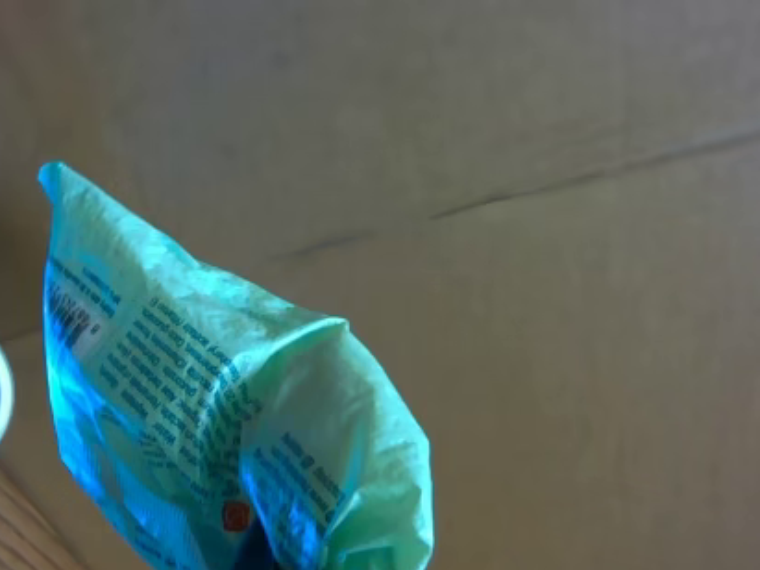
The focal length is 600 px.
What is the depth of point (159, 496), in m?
0.098
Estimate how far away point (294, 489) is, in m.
0.082
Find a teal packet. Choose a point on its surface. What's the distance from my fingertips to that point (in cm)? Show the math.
Where the fingertips would meet: pixel (302, 551), depth ≈ 9.5 cm
Teal packet: pixel (232, 417), depth ≈ 9.2 cm
Forward = object depth - fingertip depth = 9.2 - 9.5 = -0.3 cm
Right of the fingertips ≈ -1.1 cm
Down from the fingertips ≈ -2.2 cm
Straight-line distance = √(forward² + right² + down²) = √((-0.3)² + (-1.1)² + (-2.2)²) = 2.5 cm
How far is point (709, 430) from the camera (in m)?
0.265
